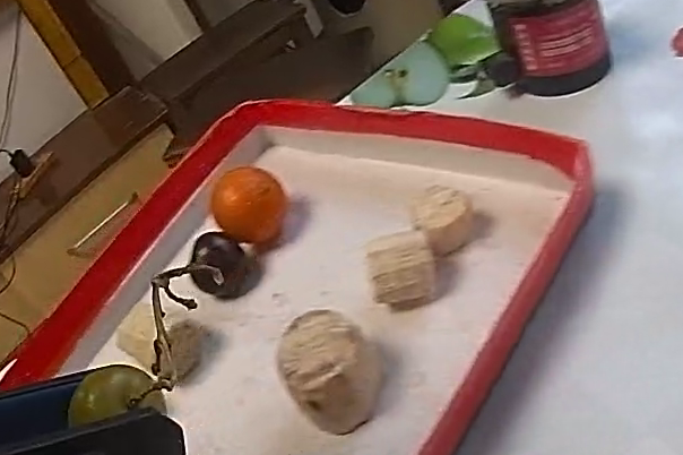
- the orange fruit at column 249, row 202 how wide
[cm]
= 3.5
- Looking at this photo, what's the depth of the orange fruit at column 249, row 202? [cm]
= 30.4
